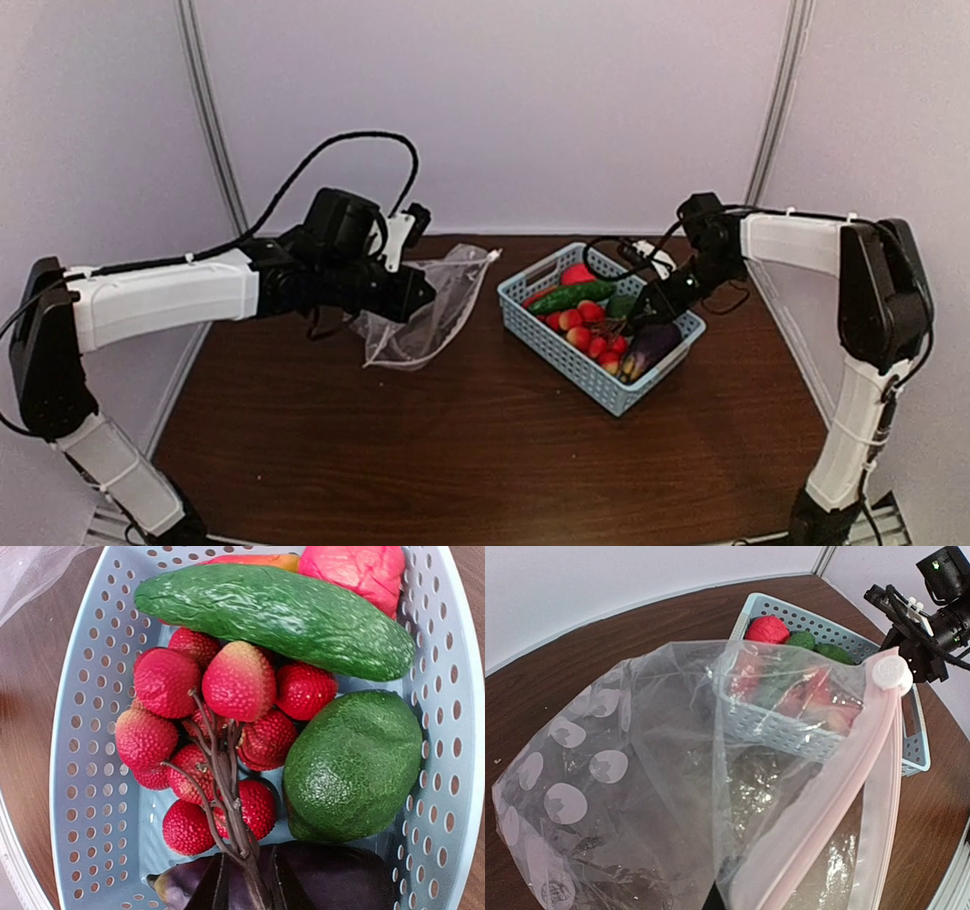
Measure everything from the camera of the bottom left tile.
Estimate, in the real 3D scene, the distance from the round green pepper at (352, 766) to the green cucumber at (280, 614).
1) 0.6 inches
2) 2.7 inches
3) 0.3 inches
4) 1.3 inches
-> 2
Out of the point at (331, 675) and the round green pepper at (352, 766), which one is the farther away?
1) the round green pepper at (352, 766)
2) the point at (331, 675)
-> 2
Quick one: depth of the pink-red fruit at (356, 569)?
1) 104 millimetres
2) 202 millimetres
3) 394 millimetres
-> 1
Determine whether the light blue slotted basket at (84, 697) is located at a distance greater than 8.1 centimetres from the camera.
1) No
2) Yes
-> 2
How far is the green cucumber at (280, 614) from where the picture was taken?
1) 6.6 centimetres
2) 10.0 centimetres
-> 2
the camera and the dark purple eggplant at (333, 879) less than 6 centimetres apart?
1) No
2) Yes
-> 1
